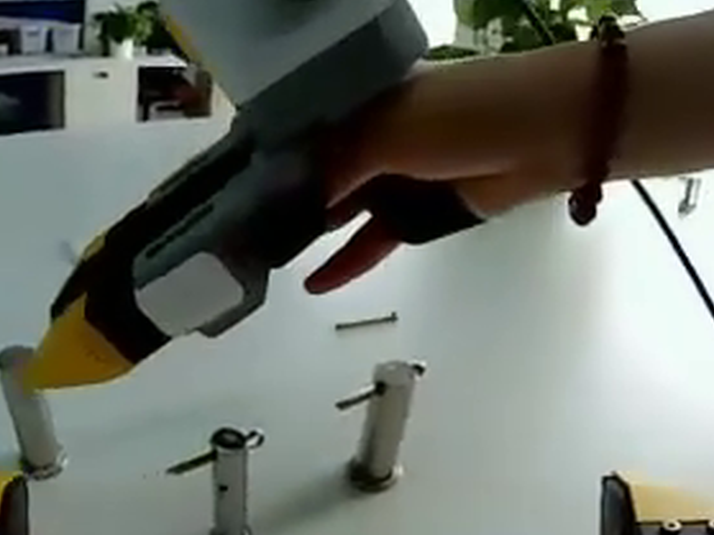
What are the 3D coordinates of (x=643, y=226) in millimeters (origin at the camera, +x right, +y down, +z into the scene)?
(451, -59, 764)

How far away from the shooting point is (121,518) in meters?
0.21

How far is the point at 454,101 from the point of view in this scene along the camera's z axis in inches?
6.20

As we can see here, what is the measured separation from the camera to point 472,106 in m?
0.16

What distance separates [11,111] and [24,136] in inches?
137.79

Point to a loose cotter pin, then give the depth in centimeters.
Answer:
(362, 318), 40.6 centimeters

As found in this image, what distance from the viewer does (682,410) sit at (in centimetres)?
33.2

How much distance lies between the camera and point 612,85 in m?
0.15

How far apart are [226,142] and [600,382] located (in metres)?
0.31

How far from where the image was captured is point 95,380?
0.614 feet

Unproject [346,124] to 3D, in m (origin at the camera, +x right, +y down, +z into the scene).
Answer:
(-0.003, -0.044, 0.164)

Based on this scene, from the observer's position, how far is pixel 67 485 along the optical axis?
215 mm

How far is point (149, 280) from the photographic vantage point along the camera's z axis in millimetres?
165

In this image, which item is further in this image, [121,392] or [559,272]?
[559,272]

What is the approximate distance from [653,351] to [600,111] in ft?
1.10

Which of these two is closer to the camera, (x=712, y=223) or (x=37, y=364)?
(x=37, y=364)

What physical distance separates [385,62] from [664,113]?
8.8 cm
